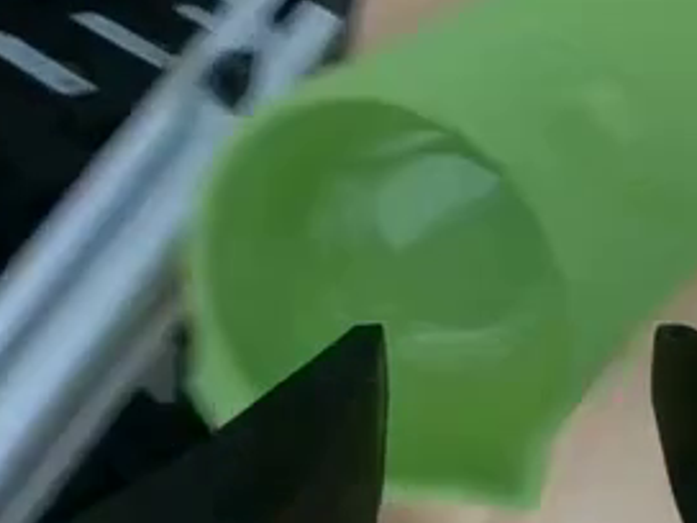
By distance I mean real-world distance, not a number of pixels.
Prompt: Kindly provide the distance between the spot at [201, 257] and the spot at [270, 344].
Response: about 1.7 centimeters

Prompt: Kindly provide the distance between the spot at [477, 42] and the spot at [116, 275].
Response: about 7.3 centimeters

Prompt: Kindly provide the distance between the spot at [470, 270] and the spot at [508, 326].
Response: about 1.0 centimeters

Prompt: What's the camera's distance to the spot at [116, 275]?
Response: about 13.8 centimeters

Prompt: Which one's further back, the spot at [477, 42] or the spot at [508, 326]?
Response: the spot at [508, 326]

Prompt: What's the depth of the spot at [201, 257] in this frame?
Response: about 12.1 centimeters

